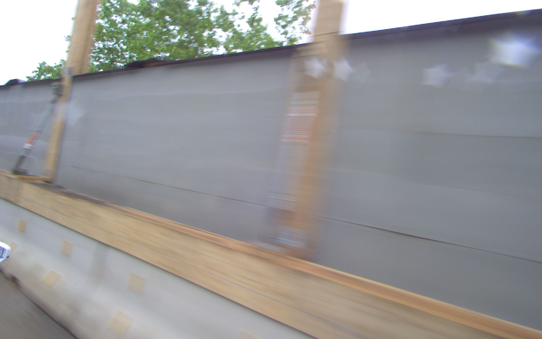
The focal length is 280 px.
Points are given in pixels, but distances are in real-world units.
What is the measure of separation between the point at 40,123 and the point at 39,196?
123 cm

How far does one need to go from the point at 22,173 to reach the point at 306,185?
13.4 ft

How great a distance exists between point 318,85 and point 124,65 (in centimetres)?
258

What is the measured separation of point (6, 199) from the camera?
3903 millimetres

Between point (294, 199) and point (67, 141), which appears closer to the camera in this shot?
point (294, 199)

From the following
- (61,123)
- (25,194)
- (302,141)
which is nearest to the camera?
(302,141)

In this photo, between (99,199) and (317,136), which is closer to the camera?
(317,136)

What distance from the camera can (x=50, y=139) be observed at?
4230 millimetres

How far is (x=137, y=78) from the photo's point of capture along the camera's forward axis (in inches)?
130

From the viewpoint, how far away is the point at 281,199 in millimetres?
2152

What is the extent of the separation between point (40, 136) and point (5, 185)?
2.73 ft

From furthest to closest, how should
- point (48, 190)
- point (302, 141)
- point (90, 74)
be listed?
1. point (90, 74)
2. point (48, 190)
3. point (302, 141)

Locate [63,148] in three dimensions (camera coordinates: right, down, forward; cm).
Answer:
(-304, -41, 405)

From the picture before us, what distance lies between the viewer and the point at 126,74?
3.42 meters

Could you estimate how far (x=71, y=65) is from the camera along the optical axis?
4149 mm

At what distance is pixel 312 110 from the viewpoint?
2110 millimetres

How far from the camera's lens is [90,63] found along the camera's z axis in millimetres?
4411

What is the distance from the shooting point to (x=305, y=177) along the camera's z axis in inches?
82.8

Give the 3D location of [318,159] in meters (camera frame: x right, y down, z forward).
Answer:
(0.34, -0.12, 2.07)

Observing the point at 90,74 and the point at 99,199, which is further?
the point at 90,74

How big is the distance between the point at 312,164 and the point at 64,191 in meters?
2.89

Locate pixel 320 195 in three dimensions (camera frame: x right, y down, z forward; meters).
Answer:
(0.35, 0.13, 2.01)

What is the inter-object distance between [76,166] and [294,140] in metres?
3.30
